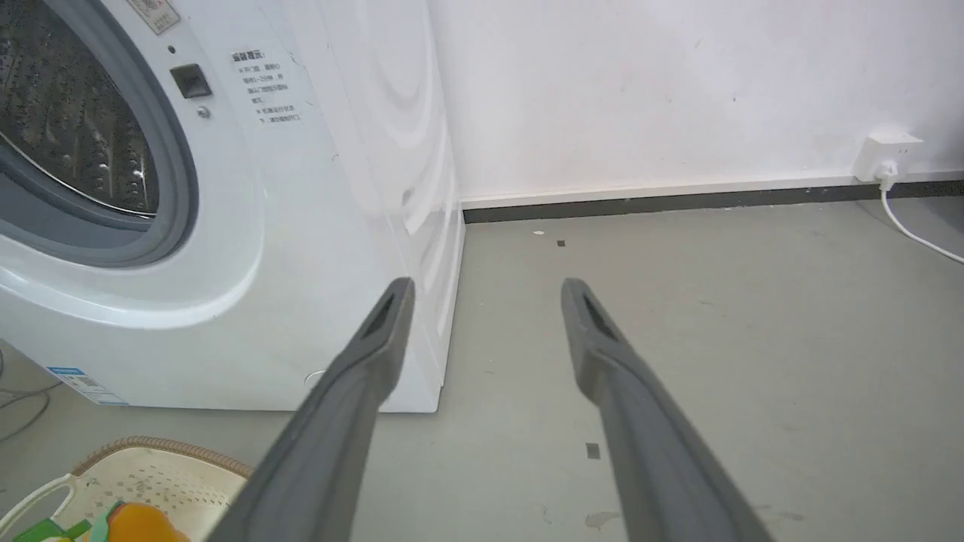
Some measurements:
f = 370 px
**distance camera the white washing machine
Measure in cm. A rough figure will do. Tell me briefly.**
About 34 cm from the camera.

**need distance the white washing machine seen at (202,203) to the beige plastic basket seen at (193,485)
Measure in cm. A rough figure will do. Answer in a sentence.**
I get 38 cm.

